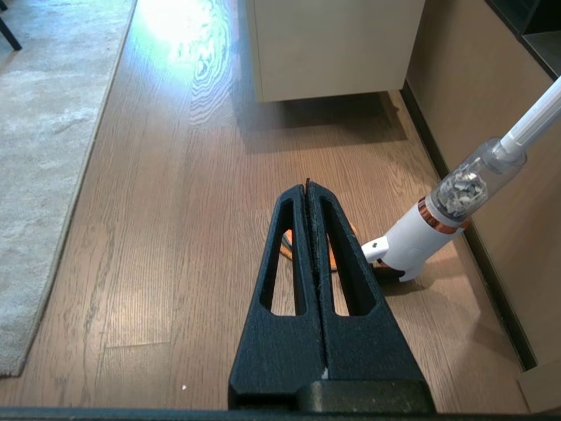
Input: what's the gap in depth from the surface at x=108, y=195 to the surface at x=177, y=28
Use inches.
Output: The surface at x=177, y=28 sits 18.8 inches further back.
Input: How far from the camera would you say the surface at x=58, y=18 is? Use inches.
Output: That's 58.6 inches.
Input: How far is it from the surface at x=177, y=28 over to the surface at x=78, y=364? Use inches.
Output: Straight line: 47.8 inches.
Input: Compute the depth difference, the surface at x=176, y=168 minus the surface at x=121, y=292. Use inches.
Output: About 8.1 inches further away.
